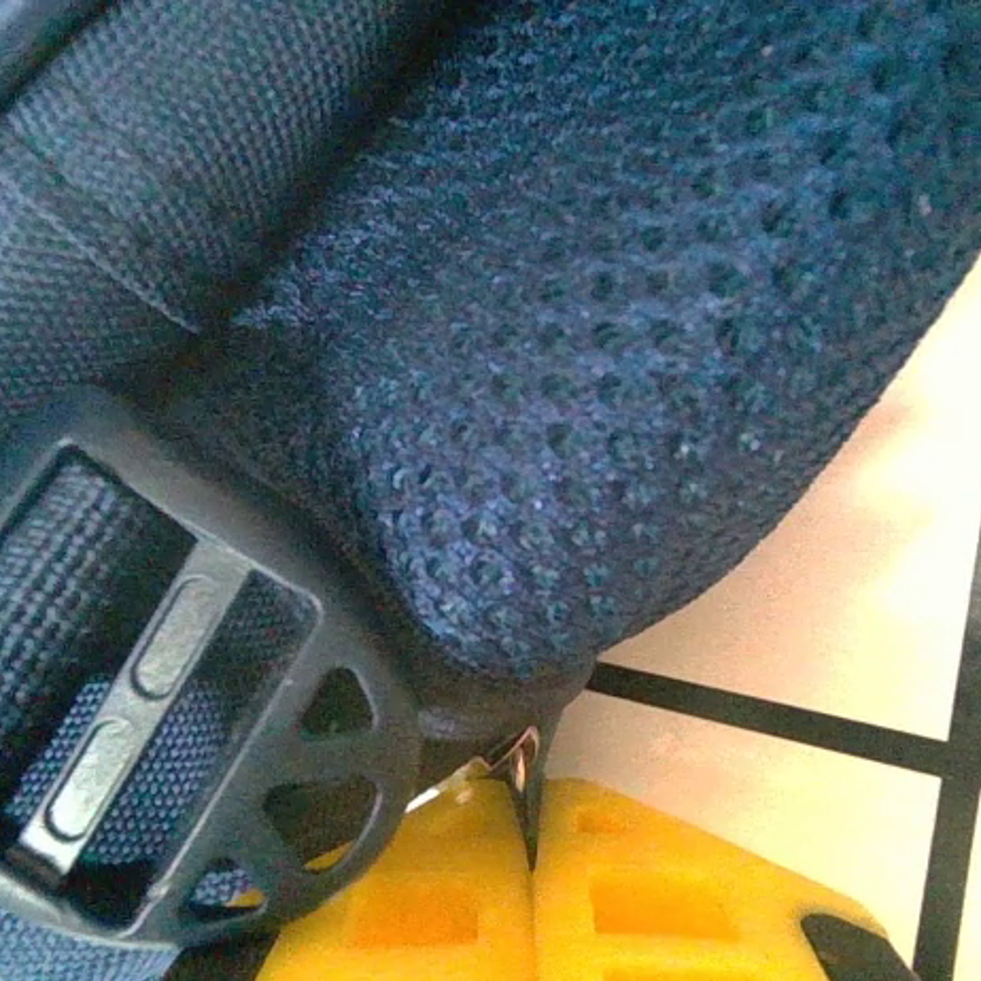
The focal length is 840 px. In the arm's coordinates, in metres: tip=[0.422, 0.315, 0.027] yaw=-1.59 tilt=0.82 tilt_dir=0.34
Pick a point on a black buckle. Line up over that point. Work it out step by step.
Black buckle: pixel (119, 703)
Going straight down, the gripper lands at: (538, 828)
Gap right in the image ≈ -0.013 m
Gap up in the image ≈ 0.012 m
Image right, in the arm's axes = (cos(yaw), sin(yaw)) = (cos(-1.59), sin(-1.59)) = (-0.019, -1.000)
Image up, in the arm's axes = (-sin(yaw), cos(yaw)) = (1.000, -0.019)
Move = gap right × image right + gap up × image up = -0.013 × (-0.019, -1.000) + 0.012 × (1.000, -0.019) = (0.012, 0.013) m
Goal = tip + move = (0.422, 0.315) + (0.012, 0.013) = (0.434, 0.328) m
Distance to move = √(0.012² + 0.013²) = 0.018 m
Lined up before the move (within 0.02 m)? 0.018 < 0.02, so yes
